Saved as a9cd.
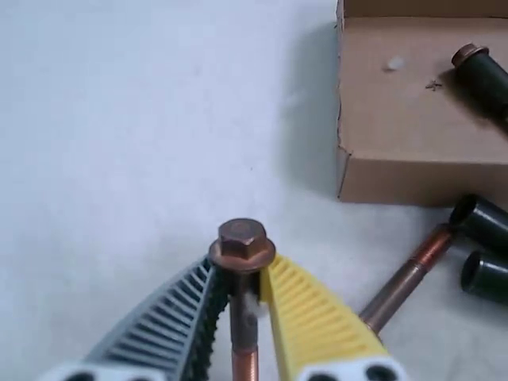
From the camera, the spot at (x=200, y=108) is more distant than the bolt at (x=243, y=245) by 11.8 cm.
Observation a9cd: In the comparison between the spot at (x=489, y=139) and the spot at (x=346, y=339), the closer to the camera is the spot at (x=346, y=339).
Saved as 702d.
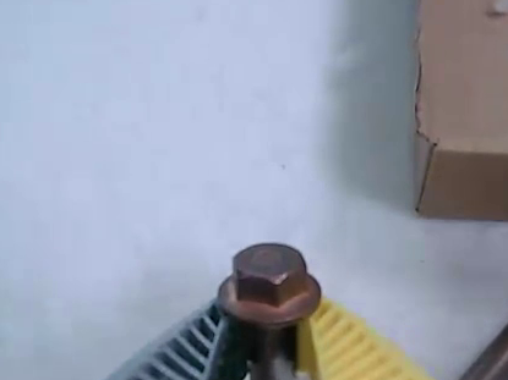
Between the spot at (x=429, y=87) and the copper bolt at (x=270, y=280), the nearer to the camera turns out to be the copper bolt at (x=270, y=280).
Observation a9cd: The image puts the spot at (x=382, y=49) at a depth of 24.5 cm.
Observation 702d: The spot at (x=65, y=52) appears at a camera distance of 28.6 cm.
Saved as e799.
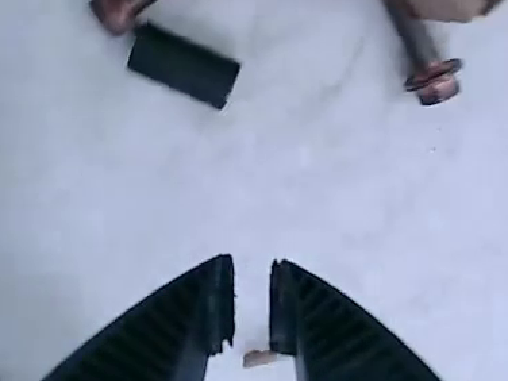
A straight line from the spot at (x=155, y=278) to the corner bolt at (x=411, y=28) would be 13.1 cm long.
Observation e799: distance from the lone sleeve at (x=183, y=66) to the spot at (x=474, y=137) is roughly 10.6 cm
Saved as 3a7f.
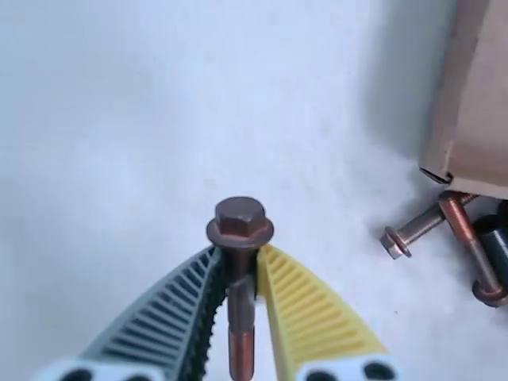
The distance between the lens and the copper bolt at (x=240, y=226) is 10.6 cm.
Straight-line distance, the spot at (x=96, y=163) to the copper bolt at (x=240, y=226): 12.0 cm.
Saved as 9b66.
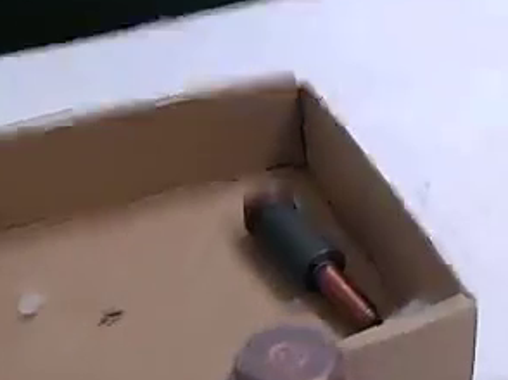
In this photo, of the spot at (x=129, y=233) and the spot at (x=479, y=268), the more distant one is the spot at (x=129, y=233).
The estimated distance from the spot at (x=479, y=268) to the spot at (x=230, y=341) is 8.7 cm.
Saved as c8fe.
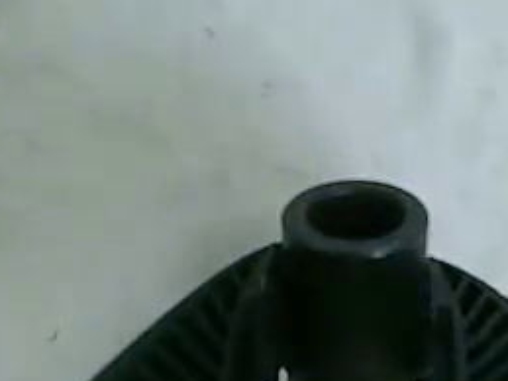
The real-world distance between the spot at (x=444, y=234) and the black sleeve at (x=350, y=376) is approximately 3.8 cm.
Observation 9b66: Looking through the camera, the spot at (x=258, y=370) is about 11.0 cm away.
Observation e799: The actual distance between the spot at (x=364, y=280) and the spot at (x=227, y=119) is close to 8.3 cm.
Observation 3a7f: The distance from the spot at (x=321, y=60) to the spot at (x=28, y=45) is 14.6 cm.
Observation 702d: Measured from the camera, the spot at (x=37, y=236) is 22.4 cm away.
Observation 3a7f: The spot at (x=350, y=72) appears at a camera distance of 18.3 cm.
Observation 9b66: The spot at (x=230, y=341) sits 25.8 cm from the camera.
